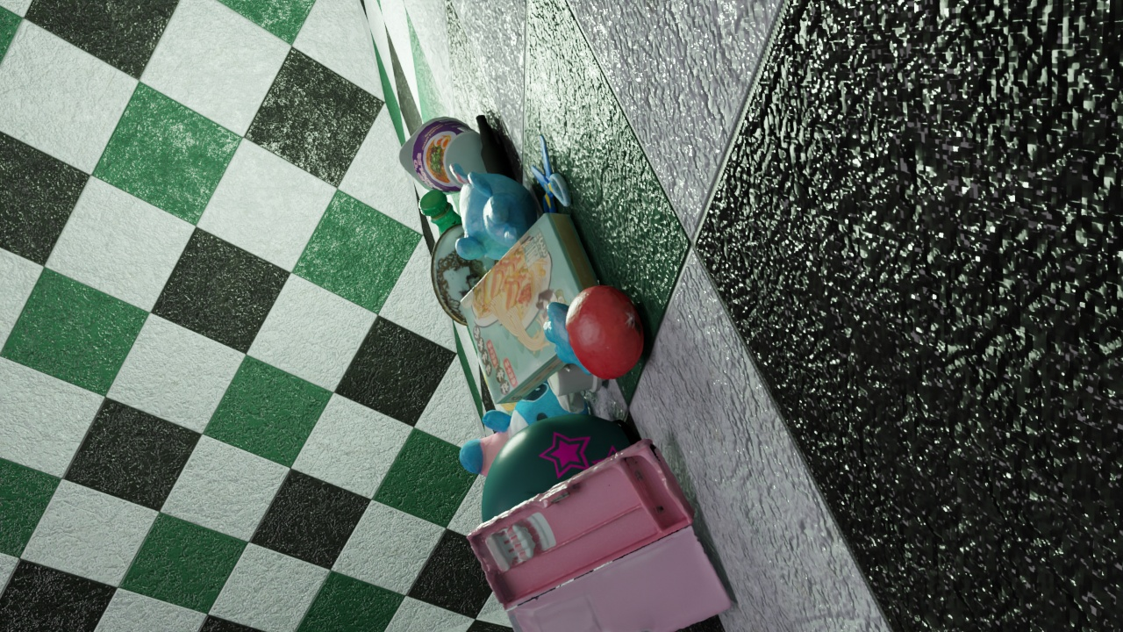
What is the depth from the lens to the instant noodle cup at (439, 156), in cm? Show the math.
Opposite edges: (399, 159), (483, 159)
Physical size parallel to the image plane ≈ 12.7 cm
Size in pixels = 483 − 399 = 84 px
Focal length ≈ 810 px
Depth = focal length × physical size / size in pixels = 810 × 12.7 / 84 = 122.5 cm
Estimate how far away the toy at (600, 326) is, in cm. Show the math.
Opposite edges: (544, 332), (643, 332)
Physical size parallel to the image plane ≈ 9.7 cm
Size in pixels = 643 − 544 = 99 px
Depth = focal length × physical size / size in pixels = 810 × 9.7 / 99 = 79.4 cm
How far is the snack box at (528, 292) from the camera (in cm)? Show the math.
Opposite edges: (565, 214), (494, 402)
Physical size parallel to the image plane ≈ 23.0 cm
Size in pixels = √((565 − 494)² + (402 − 214)²) = 201 px
Depth = focal length × physical size / size in pixels = 810 × 23.0 / 201 = 92.7 cm
